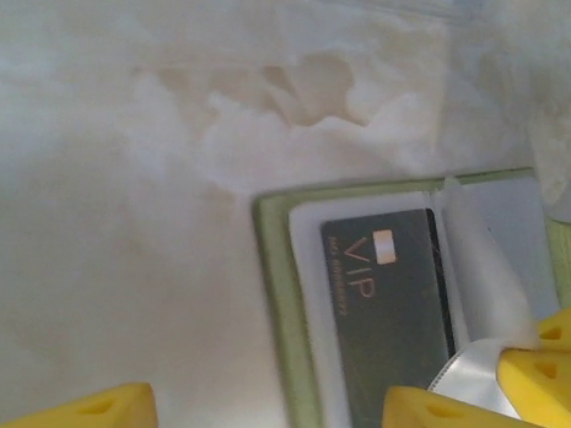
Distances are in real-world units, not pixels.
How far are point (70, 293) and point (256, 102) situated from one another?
0.081 meters

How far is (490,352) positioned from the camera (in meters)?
0.144

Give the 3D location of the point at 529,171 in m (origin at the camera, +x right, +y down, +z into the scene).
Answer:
(0.118, -0.021, 0.239)

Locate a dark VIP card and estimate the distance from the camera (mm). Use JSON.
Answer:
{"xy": [389, 334], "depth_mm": 167}

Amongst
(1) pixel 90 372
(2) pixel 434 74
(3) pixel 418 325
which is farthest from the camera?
(2) pixel 434 74

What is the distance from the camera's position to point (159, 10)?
0.462 feet

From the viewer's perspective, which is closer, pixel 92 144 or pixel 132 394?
pixel 132 394

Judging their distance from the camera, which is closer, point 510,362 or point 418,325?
point 510,362

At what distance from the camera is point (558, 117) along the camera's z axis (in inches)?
10.32

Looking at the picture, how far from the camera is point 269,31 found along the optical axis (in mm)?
162

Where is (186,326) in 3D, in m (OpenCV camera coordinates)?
(-0.027, 0.031, 0.131)

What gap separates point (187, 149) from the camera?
0.458 ft

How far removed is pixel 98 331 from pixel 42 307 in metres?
0.015

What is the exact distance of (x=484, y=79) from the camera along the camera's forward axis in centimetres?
22.8

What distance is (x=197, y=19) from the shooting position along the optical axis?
0.148m

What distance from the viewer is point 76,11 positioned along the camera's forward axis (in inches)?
5.02

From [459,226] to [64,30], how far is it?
14.7cm

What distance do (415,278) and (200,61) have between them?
0.106 m
